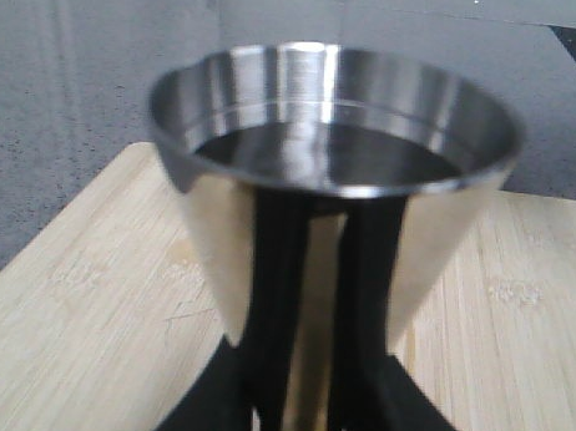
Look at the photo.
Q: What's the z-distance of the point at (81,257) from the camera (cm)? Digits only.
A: 23.8
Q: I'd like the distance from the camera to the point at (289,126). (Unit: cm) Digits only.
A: 10.1
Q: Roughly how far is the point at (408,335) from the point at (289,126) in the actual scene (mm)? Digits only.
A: 128
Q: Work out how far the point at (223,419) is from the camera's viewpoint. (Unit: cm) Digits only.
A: 8.4
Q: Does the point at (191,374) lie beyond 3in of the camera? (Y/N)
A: Y
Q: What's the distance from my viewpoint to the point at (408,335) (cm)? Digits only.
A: 20.9
